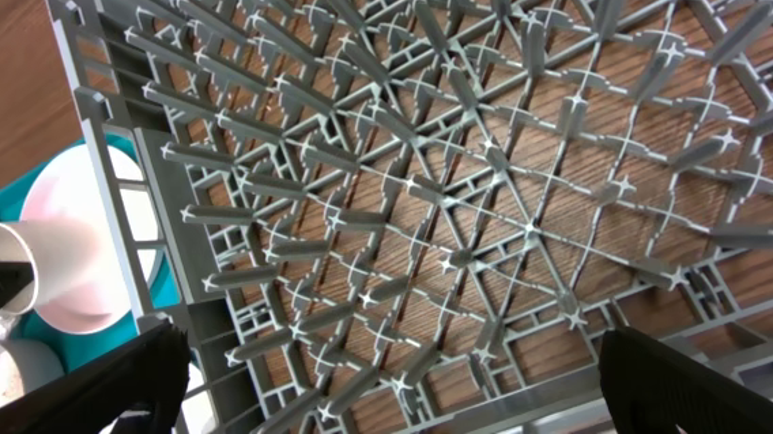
[request] Robot, how far forward along the approach axis is the cup near <51, 244> from your fingertips in m? Roughly is fine.
[reply] Roughly 0.24 m.
[request] Say whether the grey rack near <330, 119> is less than 0.7 m from the pincer tips.
[reply] Yep.
[request] How big is the sideways gap from the hand to the cup near <51, 244>, and which way in m? Roughly is fine.
[reply] Left 0.29 m.
